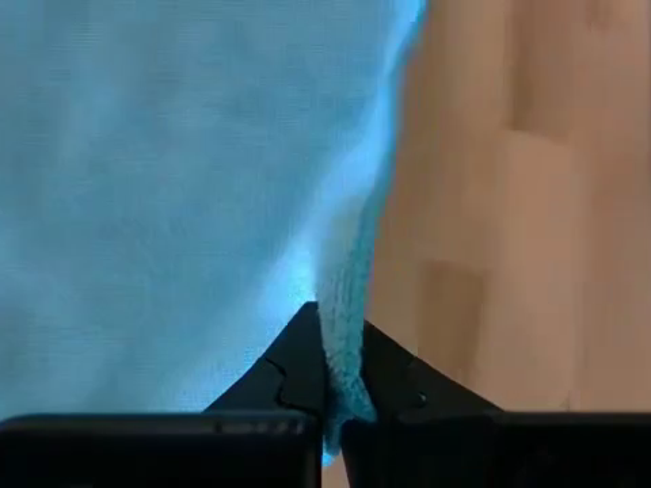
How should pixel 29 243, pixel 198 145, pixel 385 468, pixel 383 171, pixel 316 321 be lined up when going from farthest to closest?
pixel 383 171 > pixel 198 145 > pixel 29 243 > pixel 316 321 > pixel 385 468

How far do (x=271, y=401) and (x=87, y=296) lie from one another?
0.359 ft

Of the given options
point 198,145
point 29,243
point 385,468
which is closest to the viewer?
point 385,468

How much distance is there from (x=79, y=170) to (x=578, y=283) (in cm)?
21.8

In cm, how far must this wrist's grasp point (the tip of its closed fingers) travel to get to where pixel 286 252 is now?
5.9

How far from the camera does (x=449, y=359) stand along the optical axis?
184 millimetres

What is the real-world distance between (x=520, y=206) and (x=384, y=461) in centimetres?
17.2

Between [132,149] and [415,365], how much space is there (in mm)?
128

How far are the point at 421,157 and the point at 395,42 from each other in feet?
0.17

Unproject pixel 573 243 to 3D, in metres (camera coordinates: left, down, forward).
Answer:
(-0.116, 0.000, 0.216)

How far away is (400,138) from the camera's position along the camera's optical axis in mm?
192

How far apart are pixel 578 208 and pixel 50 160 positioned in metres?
0.23

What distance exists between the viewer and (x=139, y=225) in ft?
0.49

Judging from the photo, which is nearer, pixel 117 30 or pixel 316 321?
pixel 316 321

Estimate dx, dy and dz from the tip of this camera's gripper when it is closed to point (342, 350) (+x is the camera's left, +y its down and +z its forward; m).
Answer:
(-0.002, 0.000, -0.028)

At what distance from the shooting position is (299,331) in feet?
0.28

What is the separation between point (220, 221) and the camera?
0.523 ft

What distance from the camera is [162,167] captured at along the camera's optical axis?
0.16m

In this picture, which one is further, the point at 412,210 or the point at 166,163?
the point at 412,210

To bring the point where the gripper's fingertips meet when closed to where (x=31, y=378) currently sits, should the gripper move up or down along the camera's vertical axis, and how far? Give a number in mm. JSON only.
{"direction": "down", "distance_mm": 23}

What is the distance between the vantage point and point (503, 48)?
0.22 m

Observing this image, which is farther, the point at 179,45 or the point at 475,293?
the point at 475,293

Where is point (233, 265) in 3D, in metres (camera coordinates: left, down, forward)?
(0.034, 0.008, 0.158)

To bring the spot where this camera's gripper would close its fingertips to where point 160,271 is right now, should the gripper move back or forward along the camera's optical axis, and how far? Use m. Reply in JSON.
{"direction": "forward", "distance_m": 0.040}

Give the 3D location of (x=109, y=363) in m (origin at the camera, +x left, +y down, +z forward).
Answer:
(0.072, 0.040, 0.139)

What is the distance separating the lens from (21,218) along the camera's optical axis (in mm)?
138

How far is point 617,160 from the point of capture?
9.22 inches
